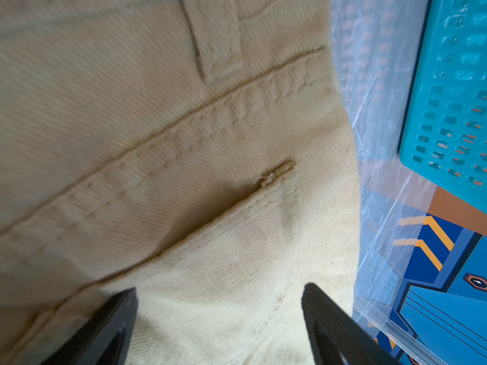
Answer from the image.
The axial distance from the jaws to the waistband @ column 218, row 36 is 2 centimetres.
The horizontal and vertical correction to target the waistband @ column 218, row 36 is 0 centimetres left and 10 centimetres up.
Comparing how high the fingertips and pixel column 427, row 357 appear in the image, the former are higher.
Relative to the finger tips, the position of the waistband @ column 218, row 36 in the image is higher.
